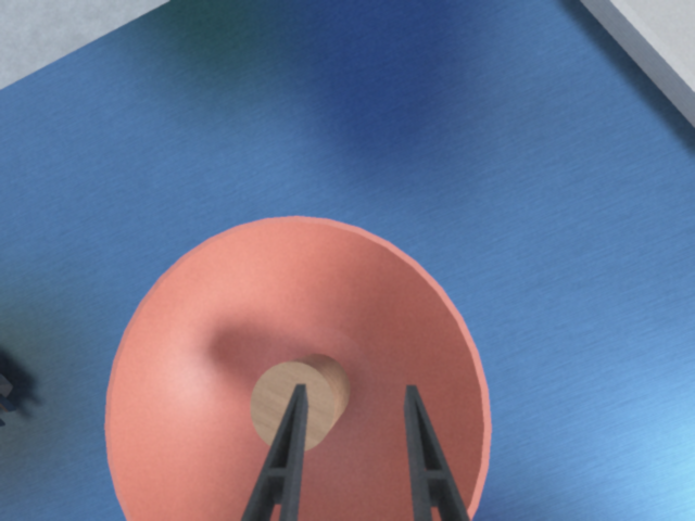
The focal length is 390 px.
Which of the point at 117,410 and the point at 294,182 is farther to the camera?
the point at 294,182

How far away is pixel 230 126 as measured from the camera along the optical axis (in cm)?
29.5

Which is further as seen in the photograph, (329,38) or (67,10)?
(67,10)

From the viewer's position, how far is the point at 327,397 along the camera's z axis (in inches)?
7.78

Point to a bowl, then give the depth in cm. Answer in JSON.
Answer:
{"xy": [264, 322], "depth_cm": 26.0}

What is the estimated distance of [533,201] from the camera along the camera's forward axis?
0.826 feet

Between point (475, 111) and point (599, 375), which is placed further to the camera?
point (475, 111)

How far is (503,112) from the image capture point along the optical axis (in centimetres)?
26.4

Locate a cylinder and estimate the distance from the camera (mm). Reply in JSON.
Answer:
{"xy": [321, 396], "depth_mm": 198}

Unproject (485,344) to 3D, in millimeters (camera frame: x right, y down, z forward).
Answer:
(86, 52, 243)

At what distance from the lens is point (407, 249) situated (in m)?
0.260

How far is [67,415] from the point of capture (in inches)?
11.01

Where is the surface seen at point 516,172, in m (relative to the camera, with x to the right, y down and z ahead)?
(0.111, -0.058, 0.256)

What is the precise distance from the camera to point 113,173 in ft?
0.999

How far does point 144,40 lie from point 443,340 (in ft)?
1.079

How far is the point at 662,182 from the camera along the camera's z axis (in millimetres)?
241

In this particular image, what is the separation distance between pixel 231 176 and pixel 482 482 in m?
0.245

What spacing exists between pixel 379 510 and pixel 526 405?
0.105 metres

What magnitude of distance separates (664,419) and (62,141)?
461 millimetres
